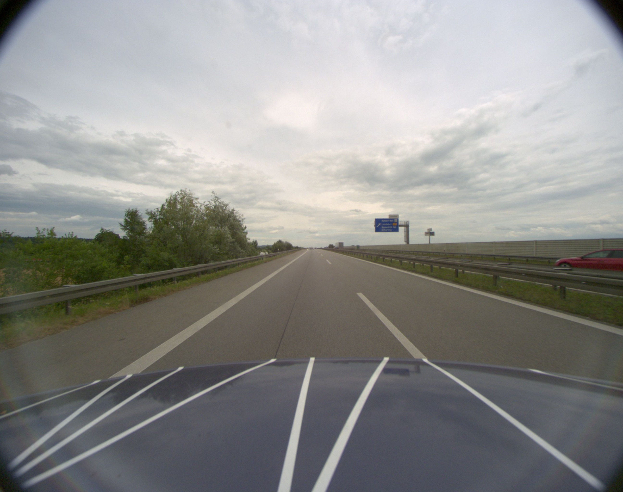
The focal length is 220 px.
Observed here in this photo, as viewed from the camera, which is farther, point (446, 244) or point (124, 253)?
point (446, 244)

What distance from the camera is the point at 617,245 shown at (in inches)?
604

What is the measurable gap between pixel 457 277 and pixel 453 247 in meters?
29.0

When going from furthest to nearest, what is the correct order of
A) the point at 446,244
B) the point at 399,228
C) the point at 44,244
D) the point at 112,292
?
the point at 399,228
the point at 446,244
the point at 44,244
the point at 112,292

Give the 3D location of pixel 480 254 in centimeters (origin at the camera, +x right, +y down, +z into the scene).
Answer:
(2036, 76, 2657)

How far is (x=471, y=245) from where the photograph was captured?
3041 centimetres

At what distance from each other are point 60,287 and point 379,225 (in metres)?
53.9

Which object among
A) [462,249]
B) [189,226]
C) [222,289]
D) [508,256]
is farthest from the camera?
[462,249]

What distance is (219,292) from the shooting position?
8.38m

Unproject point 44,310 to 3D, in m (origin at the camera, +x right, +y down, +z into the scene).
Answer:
(-5.48, 1.26, 4.47)

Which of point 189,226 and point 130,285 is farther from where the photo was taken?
point 189,226

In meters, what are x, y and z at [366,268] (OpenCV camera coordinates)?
(3.74, 1.39, 15.24)

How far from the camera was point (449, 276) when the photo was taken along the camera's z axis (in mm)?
10517

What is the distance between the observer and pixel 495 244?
26.3 meters

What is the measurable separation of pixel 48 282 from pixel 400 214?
57.1 m

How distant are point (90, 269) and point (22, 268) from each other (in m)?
3.21

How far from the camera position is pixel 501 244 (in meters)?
25.3

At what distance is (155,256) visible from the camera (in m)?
13.8

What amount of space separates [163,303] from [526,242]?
30.7m

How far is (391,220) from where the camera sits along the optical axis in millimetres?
55215

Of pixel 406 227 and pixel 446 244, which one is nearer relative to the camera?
pixel 446 244

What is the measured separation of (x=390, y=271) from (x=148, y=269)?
1520 centimetres

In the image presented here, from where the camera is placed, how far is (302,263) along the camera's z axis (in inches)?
803
